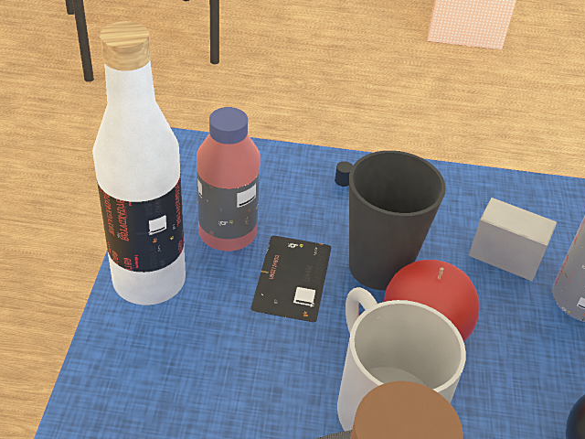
Find the depth of the cap at (343,173). (Unit: centimeters) Tell me briefly.
Looks like 73.6 centimetres.
Need depth of the bottle at (138,174) from the camera. (Unit: centimeters) Tell me briefly.
Somewhere near 53.6 centimetres.
Which is further off, the surface at (582,293) or the surface at (169,52)? Tell me briefly.
The surface at (169,52) is deeper.
Please compute the straight-line distance between the cap at (343,173) and the bottle at (138,174). (Unit: centimeters) Tell me briefly.
roughly 25.1 centimetres
Depth estimate for the card at (292,279), please. (Unit: centimeters) Tell me briefly.
That's 66.2 centimetres.
Is the distance from the camera to the surface at (225,201) greater than the distance to the surface at (442,328)? Answer yes or no.
Yes.
Please determine how far apart the card at (292,279) and the surface at (442,328) are. (Unit: centimeters) Tell me briefly.
It comes to 15.8 centimetres.
